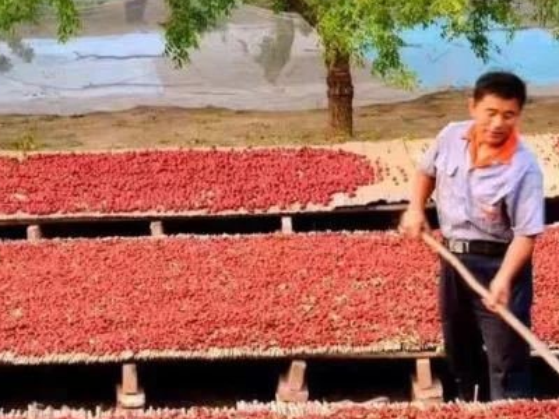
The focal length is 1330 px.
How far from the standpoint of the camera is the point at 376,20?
10.9 meters

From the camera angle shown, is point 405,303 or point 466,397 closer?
point 466,397

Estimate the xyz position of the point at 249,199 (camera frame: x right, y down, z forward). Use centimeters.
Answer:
(-21, -7, 937)

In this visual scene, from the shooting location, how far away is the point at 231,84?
51.4ft

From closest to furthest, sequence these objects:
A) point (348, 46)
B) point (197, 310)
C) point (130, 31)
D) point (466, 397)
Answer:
point (466, 397) < point (197, 310) < point (348, 46) < point (130, 31)

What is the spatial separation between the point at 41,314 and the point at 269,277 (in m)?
1.37

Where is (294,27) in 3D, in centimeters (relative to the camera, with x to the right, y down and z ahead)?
(17, -216, 1573)

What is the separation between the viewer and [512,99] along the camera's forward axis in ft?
17.2

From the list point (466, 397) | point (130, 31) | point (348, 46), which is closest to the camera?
point (466, 397)

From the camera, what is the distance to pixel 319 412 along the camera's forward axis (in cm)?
583

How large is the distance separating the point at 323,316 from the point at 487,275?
5.60 feet

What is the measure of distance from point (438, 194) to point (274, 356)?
1515mm

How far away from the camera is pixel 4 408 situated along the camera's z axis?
7.40 m

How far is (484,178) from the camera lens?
5463mm

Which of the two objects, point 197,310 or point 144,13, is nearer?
point 197,310

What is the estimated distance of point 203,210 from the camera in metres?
9.21

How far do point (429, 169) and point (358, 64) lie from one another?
613cm

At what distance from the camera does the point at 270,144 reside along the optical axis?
12922mm

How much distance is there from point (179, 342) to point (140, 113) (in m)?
8.67

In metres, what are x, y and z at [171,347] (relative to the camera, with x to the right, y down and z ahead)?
(-0.56, 0.71, 6.84)

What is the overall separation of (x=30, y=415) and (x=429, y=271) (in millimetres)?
2817

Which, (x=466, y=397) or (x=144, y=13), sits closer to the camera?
(x=466, y=397)

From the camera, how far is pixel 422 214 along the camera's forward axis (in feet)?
18.5
